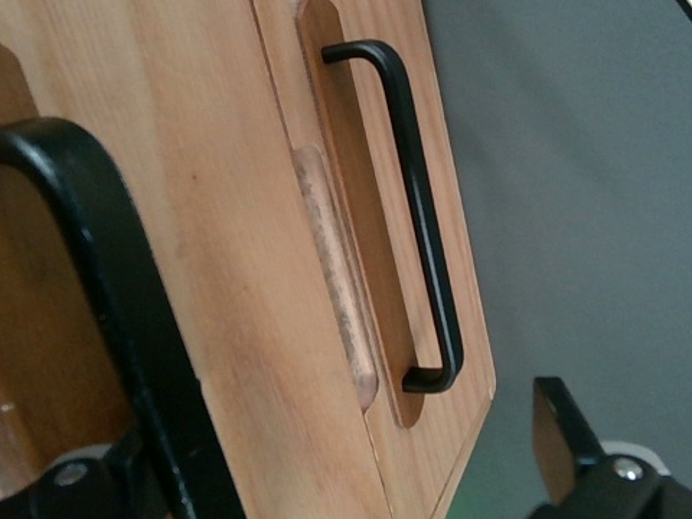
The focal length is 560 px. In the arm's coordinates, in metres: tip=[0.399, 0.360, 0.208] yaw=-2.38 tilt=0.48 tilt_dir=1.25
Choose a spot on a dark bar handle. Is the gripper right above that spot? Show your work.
Dark bar handle: pixel (54, 152)
Going straight down, the gripper lands at: (535, 166)
Error right in the image: about -0.029 m
Error up in the image: about 0.079 m
Image right, in the arm's axes = (cos(yaw), sin(yaw)) = (cos(-2.38), sin(-2.38)) = (-0.724, -0.690)
Image up, in the arm's axes = (-sin(yaw), cos(yaw)) = (0.690, -0.724)
Move = error right * image right + error up * image up = -0.029 * (-0.724, -0.690) + 0.079 * (0.690, -0.724) = (0.076, -0.037) m
New position = tip + move = (0.399, 0.360) + (0.076, -0.037) = (0.475, 0.323) m
Distance to move = sqrt(0.076^2 + (-0.037)^2) = 0.085 m
Lined up (within 0.02 m)? 0.085 >= 0.02, so no
